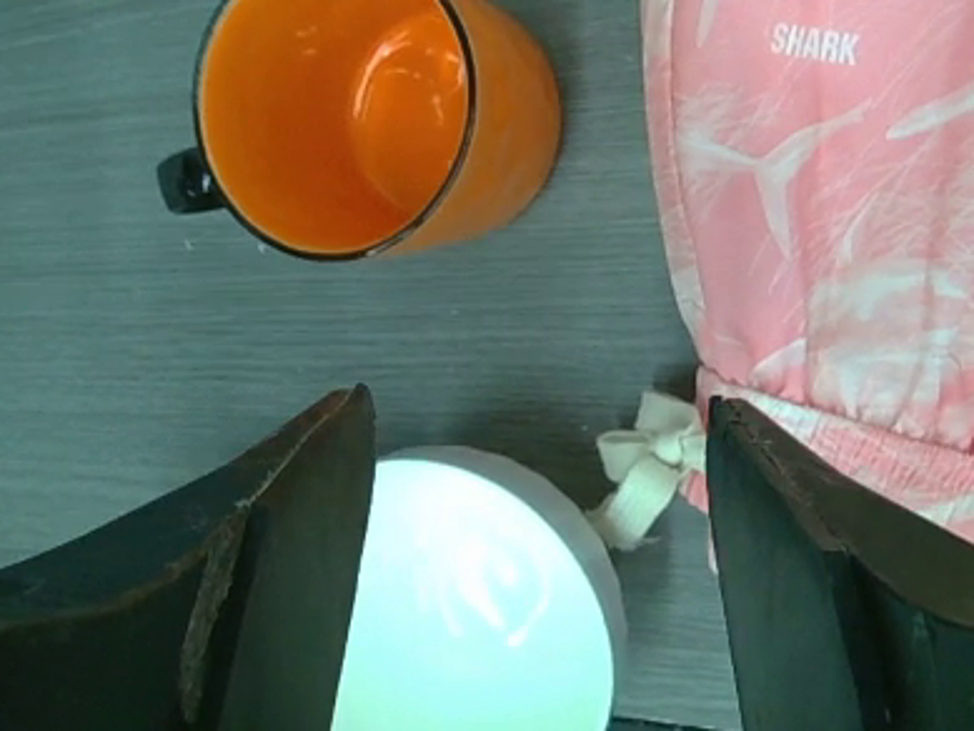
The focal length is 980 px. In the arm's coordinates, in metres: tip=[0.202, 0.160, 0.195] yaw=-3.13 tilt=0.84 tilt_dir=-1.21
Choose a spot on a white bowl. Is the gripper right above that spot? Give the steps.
White bowl: pixel (484, 657)
Where the gripper would land: (717, 322)
Gap right in the image ≈ -0.069 m
Gap up in the image ≈ -0.108 m
Image right, in the arm's axes = (cos(yaw), sin(yaw)) = (cos(-3.13), sin(-3.13)) = (-1.000, -0.012)
Image up, in the arm's axes = (-sin(yaw), cos(yaw)) = (0.012, -1.000)
Move = gap right * image right + gap up * image up = -0.069 * (-1.000, -0.012) + (-0.108) * (0.012, -1.000) = (0.068, 0.109) m
Target = tip + move = (0.202, 0.160) + (0.068, 0.109) = (0.270, 0.269) m
Length of the move = sqrt(0.068^2 + 0.109^2) = 0.128 m
Lined up (within 0.02 m)? 0.128 >= 0.02, so no
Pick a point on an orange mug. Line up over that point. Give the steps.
Orange mug: pixel (374, 106)
Where the gripper would land: (717, 322)
Gap right in the image ≈ -0.132 m
Gap up in the image ≈ 0.068 m
Image right, in the arm's axes = (cos(yaw), sin(yaw)) = (cos(-3.13), sin(-3.13)) = (-1.000, -0.012)
Image up, in the arm's axes = (-sin(yaw), cos(yaw)) = (0.012, -1.000)
Move = gap right * image right + gap up * image up = -0.132 * (-1.000, -0.012) + 0.068 * (0.012, -1.000) = (0.133, -0.066) m
Target = tip + move = (0.202, 0.160) + (0.133, -0.066) = (0.335, 0.094) m
Length of the move = sqrt(0.133^2 + (-0.066)^2) = 0.148 m
Already lined up (within 0.02 m)? 0.148 >= 0.02, so no
